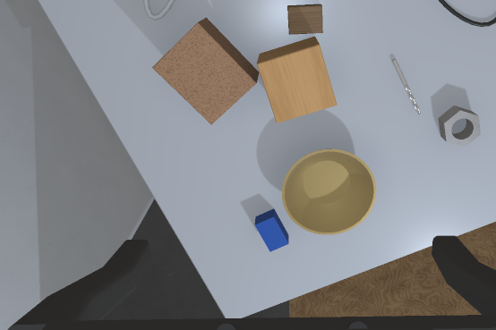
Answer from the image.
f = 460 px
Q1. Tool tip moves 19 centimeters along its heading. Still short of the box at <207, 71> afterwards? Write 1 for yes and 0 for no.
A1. 1

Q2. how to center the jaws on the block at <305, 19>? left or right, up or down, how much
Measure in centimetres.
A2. Right 1.7 centimeters, then up 6.1 centimeters.

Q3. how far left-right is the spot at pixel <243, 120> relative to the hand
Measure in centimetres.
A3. Left 5.1 centimeters.

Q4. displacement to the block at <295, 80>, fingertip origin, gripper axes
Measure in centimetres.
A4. Right 0.6 centimeters, then up 0.6 centimeters, then forward 28.5 centimeters.

